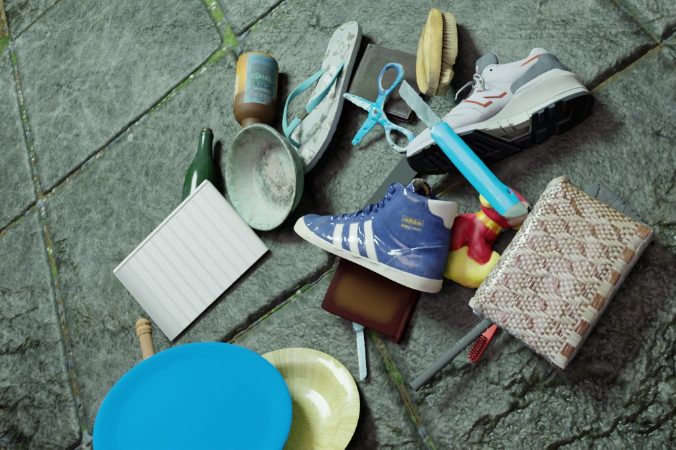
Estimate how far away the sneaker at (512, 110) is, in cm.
79.9
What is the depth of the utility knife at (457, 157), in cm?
73.2
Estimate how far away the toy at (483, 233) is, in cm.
75.7
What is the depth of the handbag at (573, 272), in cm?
67.8
